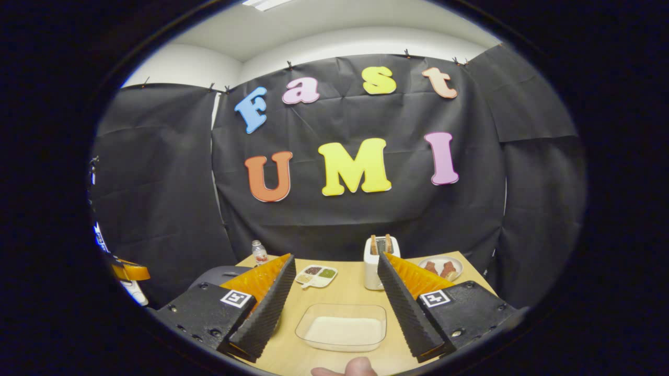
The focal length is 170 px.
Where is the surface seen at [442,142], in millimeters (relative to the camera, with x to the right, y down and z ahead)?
(585, -312, 755)

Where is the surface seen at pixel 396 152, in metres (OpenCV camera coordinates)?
(0.319, -0.235, 0.822)

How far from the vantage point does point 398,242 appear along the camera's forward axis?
833mm

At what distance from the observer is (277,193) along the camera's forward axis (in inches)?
35.88

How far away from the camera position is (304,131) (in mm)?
881

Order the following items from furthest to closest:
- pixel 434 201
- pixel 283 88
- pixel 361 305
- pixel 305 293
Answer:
1. pixel 283 88
2. pixel 434 201
3. pixel 305 293
4. pixel 361 305

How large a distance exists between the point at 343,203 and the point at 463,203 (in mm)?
695

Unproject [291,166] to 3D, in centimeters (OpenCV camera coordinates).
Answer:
(-24.8, -16.2, 89.6)

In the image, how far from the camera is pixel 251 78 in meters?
0.88

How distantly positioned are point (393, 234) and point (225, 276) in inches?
31.35

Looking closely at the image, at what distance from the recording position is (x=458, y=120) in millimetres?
708

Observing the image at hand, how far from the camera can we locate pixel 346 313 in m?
0.41

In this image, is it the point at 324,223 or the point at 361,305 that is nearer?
the point at 361,305

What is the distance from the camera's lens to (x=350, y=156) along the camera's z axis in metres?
0.86

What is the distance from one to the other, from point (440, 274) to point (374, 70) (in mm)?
1317

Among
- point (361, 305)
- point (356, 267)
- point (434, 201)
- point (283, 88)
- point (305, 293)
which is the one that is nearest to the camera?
point (361, 305)

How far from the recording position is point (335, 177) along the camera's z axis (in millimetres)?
879

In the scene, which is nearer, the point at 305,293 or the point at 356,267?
the point at 305,293

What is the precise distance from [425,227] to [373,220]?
0.975 feet

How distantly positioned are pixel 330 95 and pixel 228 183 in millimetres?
888

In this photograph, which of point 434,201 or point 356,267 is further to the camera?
point 434,201

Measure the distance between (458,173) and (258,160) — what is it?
1.15 meters

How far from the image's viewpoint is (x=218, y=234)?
2.830ft
